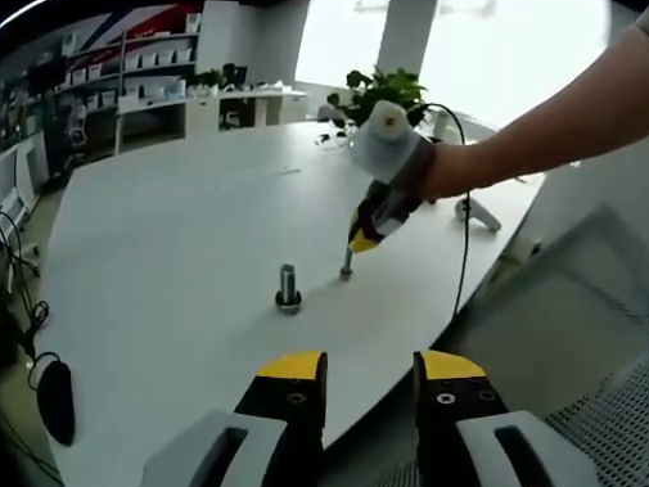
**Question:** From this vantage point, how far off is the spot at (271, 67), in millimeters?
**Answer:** 4219mm

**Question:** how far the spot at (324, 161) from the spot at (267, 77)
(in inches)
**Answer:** 181in

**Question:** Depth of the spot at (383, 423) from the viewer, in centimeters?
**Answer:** 25cm

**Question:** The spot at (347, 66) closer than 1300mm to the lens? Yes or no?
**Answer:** no

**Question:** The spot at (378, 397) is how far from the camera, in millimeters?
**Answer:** 268mm

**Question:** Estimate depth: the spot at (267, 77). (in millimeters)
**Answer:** 4370mm

